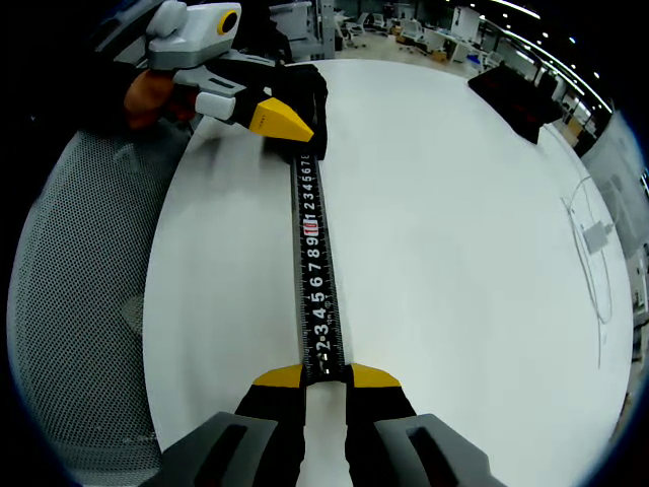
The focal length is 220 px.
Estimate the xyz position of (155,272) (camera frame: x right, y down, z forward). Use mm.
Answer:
(-163, 14, 157)

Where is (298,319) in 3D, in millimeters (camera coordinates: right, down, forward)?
(-19, 41, 140)

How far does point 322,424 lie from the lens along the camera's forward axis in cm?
11.2

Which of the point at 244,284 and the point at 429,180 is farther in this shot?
the point at 429,180

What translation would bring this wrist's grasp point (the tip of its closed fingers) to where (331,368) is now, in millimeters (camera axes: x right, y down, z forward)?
(-1, -2, -20)

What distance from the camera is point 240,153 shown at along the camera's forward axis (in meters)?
0.208

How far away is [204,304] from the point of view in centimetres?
14.5

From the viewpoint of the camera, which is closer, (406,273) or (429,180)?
(406,273)

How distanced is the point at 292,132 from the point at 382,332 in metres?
0.162

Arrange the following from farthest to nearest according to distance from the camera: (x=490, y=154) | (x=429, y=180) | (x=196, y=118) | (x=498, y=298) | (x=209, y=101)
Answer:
(x=196, y=118)
(x=490, y=154)
(x=429, y=180)
(x=498, y=298)
(x=209, y=101)

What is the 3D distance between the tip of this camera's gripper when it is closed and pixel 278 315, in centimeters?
4.6

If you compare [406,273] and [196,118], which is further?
[196,118]

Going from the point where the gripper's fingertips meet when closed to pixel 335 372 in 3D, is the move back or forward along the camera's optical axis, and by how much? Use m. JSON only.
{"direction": "back", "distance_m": 0.021}

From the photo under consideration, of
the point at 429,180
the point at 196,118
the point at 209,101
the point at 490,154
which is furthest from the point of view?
the point at 196,118

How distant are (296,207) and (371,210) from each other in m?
0.062

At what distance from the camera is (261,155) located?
0.665 feet

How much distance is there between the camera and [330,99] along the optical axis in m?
0.244

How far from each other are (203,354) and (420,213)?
8.20 inches

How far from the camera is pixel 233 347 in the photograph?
13.3cm

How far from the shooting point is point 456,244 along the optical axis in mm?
157

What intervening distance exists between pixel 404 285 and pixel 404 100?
0.283m

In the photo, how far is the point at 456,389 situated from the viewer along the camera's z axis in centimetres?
11.5

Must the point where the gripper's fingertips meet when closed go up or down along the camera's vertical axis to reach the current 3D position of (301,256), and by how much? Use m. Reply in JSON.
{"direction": "up", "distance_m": 0.063}

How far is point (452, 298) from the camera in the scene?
0.141 metres

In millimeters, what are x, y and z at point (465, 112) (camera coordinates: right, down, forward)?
(242, -253, 248)

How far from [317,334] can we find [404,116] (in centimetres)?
27.9

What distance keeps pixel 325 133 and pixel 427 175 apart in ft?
0.351
